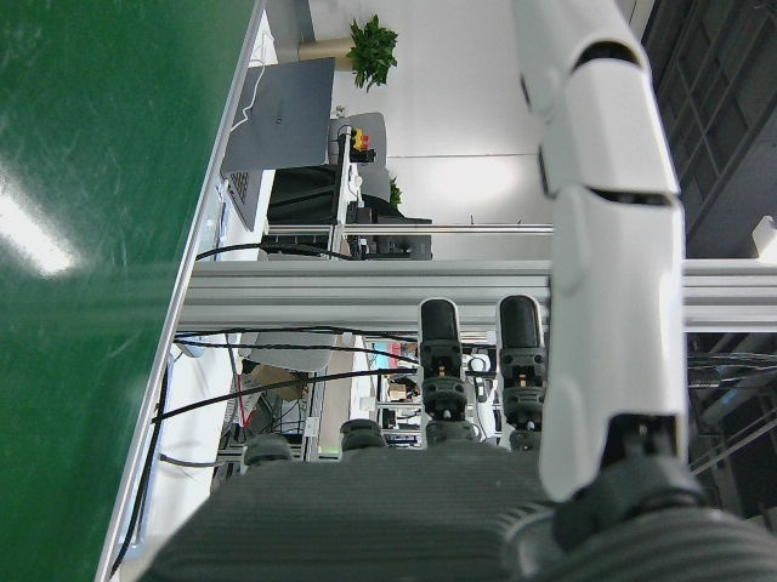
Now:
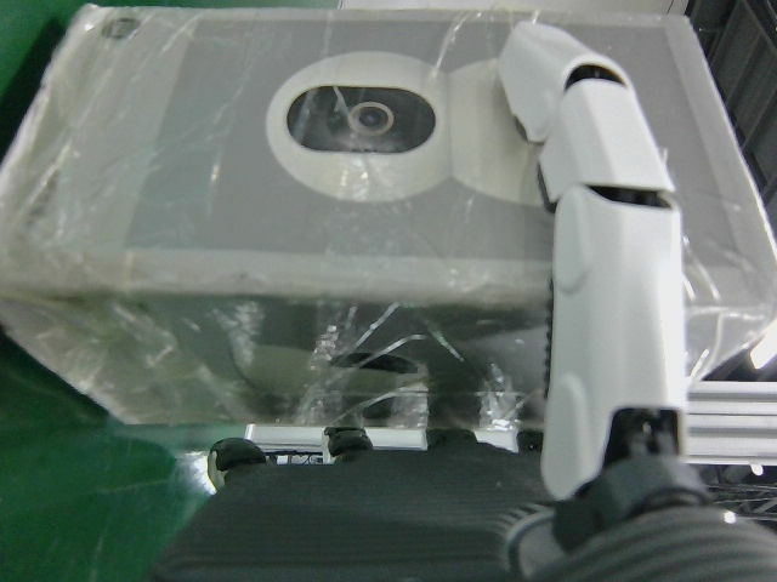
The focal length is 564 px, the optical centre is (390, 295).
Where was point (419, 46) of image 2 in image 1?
out of view
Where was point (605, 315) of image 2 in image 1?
moved
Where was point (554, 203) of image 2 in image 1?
on the gripper
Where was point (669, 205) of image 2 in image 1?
on the gripper
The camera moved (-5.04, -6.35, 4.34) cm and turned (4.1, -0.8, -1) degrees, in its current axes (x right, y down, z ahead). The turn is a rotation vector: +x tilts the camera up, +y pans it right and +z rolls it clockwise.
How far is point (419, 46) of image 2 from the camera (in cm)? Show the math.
Match in image 1: out of view, so can't triangulate
Depth by eye ≈ 18.6 cm
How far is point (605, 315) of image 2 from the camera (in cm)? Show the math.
Match in image 1: it moved, so can't triangulate
Depth by eye ≈ 9.1 cm
